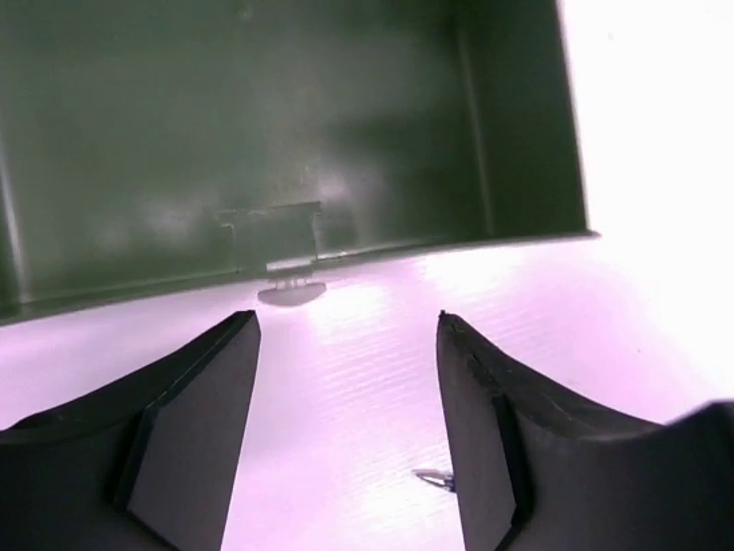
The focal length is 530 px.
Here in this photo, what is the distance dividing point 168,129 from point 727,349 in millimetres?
446

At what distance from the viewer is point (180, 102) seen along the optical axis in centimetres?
18.7

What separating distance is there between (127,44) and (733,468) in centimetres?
20.7

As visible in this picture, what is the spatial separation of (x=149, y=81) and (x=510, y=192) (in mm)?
139

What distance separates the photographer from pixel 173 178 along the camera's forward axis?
0.19 metres

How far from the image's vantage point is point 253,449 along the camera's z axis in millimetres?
333

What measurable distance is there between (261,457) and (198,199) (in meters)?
0.20

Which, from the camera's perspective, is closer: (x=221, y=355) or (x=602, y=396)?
(x=221, y=355)

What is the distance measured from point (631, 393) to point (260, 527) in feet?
0.93

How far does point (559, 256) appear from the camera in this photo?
0.39 m

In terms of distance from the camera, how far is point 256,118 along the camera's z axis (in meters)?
0.19

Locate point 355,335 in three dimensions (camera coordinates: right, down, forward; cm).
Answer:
(-0.8, 4.0, 35.0)

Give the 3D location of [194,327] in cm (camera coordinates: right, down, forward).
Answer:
(-10.7, 3.2, 32.7)

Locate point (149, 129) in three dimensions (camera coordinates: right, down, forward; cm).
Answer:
(-7.8, -5.2, 18.5)

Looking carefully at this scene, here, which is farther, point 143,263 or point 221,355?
point 143,263

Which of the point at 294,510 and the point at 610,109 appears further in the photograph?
the point at 610,109

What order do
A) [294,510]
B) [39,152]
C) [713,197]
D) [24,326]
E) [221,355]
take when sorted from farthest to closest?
[713,197] > [294,510] > [24,326] > [39,152] > [221,355]

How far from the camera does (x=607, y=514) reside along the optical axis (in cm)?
5.2

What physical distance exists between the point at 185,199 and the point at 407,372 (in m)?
0.21

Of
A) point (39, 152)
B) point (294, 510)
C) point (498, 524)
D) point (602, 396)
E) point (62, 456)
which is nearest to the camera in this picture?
point (62, 456)

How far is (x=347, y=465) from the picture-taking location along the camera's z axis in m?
0.35

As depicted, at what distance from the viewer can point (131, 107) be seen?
0.18 metres

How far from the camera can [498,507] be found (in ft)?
0.26
